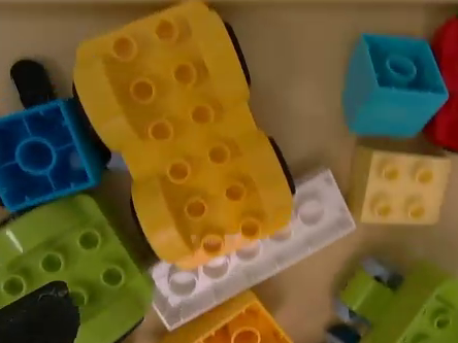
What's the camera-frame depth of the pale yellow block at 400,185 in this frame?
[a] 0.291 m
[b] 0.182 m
b
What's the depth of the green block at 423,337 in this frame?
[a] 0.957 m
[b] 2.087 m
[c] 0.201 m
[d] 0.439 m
c
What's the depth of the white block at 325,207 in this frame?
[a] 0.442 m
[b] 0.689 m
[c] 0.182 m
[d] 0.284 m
c
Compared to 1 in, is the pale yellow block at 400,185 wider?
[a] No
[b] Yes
b
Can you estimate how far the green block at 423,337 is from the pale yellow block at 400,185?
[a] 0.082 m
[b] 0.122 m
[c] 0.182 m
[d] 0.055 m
a
